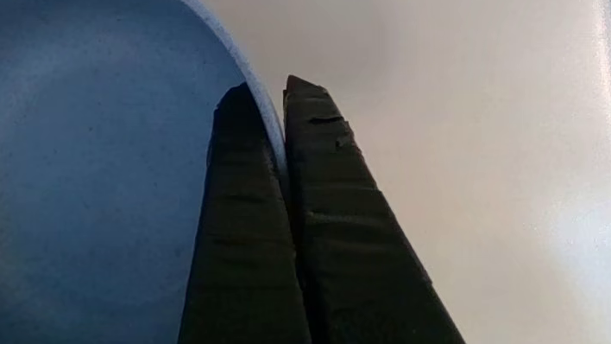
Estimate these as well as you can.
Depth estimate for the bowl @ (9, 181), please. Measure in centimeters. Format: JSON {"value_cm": 16.0}
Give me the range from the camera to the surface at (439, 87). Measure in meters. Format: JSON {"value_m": 0.241}
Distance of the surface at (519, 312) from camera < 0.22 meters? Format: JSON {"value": false}
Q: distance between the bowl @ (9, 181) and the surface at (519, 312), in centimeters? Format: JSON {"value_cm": 22.8}
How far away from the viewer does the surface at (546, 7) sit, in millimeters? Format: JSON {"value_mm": 224}
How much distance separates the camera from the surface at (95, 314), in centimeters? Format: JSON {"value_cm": 16.6}
